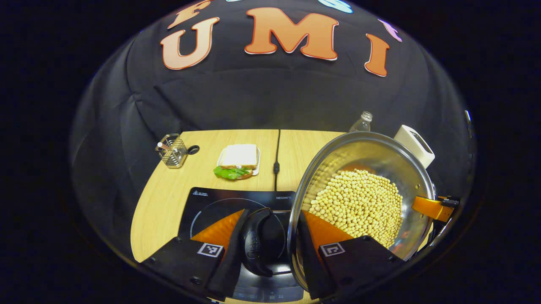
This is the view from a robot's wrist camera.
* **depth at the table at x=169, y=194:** 11.7 in
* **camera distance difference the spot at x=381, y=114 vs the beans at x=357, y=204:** 13.6 in
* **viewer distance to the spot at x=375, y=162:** 7.3 in
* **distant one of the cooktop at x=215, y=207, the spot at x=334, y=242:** The cooktop at x=215, y=207
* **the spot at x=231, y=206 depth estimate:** 10.0 in
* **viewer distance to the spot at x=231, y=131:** 22.7 in
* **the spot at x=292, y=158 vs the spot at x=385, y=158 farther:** The spot at x=292, y=158
